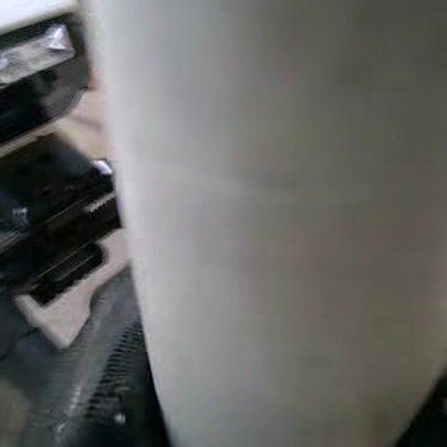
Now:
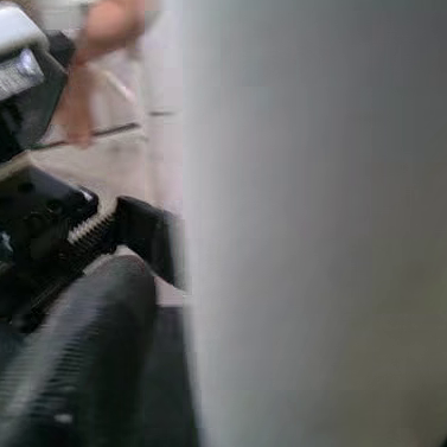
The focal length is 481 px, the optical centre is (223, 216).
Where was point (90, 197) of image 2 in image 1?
moved
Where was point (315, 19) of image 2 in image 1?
out of view
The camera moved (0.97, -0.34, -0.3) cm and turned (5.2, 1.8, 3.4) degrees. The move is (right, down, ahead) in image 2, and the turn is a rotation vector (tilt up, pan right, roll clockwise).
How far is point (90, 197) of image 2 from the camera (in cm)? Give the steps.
In image 1: it moved, so can't triangulate
Depth by eye ≈ 18.2 cm
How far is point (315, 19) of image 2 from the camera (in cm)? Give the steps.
In image 1: out of view, so can't triangulate
Depth by eye ≈ 4.0 cm
